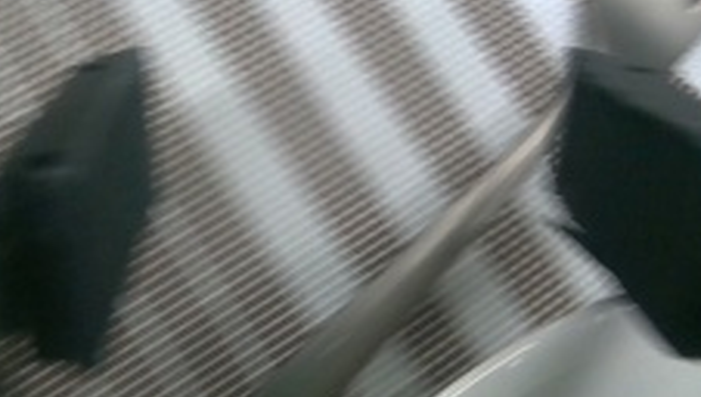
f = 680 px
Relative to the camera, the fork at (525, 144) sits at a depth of 13.1 centimeters.
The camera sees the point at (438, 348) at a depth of 12.3 centimeters.
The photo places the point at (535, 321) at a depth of 12.7 centimeters.
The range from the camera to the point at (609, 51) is 13.6 centimeters.
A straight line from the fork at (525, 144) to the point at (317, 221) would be 4.3 centimeters long.
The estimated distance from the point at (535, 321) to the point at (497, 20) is 5.8 centimeters.
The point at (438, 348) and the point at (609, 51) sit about 6.8 centimeters from each other.
